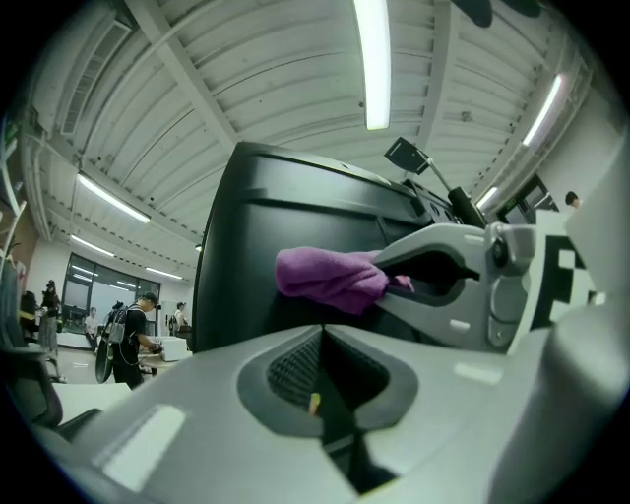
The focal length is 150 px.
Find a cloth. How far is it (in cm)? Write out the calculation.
Position in the image: (346, 283)
Endpoints: (276, 277), (388, 284)
Size in pixels = sqrt((388 - 276)^2 + (284 - 277)^2) = 112 px
True size ≈ 10.1 cm
Distance from the camera = focal length * true size / size in pixels = 150 * 10.1 / 112 = 13.5 cm
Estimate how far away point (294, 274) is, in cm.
13.2
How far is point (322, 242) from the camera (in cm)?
20.7
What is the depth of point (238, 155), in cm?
25.9
